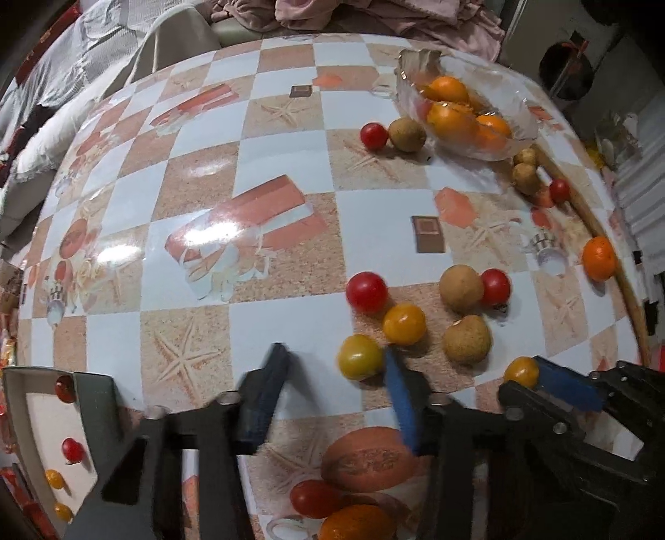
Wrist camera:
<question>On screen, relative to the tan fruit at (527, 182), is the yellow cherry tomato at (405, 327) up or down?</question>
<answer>Down</answer>
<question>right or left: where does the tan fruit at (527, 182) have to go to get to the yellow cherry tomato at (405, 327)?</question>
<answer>Left</answer>
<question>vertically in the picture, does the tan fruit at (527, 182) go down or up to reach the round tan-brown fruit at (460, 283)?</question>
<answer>Down</answer>
